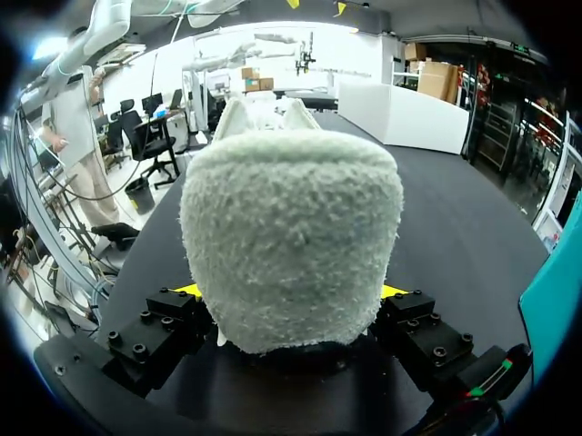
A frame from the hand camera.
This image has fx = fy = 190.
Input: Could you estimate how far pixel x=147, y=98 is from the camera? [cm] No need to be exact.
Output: 243 cm
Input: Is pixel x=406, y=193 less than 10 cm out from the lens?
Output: no
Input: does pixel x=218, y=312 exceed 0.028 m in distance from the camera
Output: yes
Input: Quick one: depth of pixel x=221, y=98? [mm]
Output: 3306 mm
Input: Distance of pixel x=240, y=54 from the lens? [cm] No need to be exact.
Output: 110 cm
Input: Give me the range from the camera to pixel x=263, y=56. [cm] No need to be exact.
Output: 173 cm
